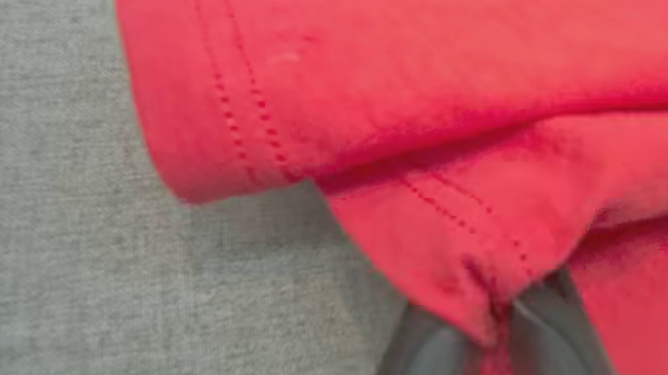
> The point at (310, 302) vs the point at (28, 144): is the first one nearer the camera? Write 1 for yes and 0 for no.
1
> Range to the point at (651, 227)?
Approximately 9.7 centimetres.
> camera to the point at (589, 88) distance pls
Approximately 9.3 centimetres.
